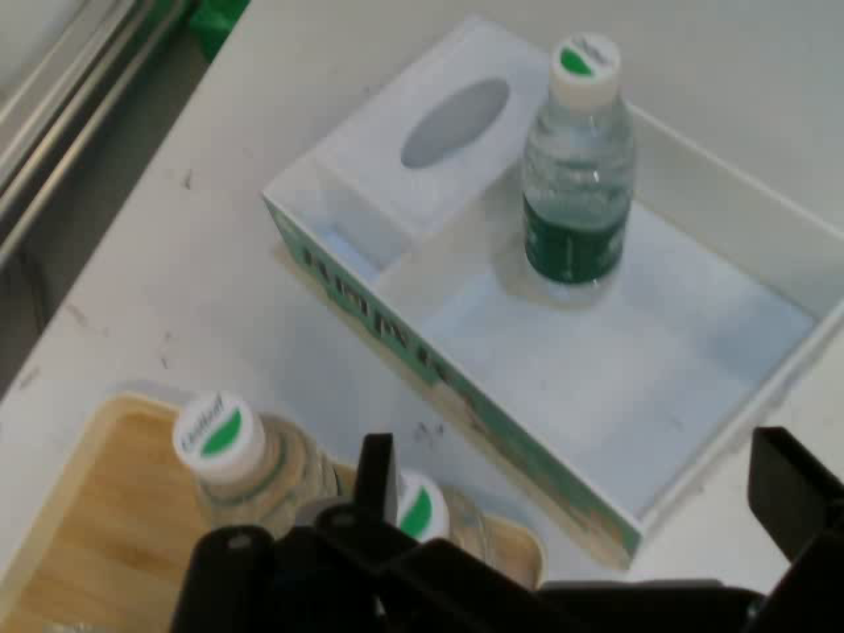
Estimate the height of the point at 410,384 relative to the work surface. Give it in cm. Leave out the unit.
0.0

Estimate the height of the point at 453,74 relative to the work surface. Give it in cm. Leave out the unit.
7.9

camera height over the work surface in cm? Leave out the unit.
46.4

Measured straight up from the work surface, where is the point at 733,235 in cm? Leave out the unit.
2.5

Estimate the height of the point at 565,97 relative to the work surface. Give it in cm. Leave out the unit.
18.4

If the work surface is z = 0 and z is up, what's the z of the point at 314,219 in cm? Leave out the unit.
3.3

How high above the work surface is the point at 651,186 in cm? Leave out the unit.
2.3

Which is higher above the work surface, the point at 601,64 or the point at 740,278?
point at 601,64

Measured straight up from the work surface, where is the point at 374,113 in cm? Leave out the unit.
7.9

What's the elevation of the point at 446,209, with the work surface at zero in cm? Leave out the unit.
7.7

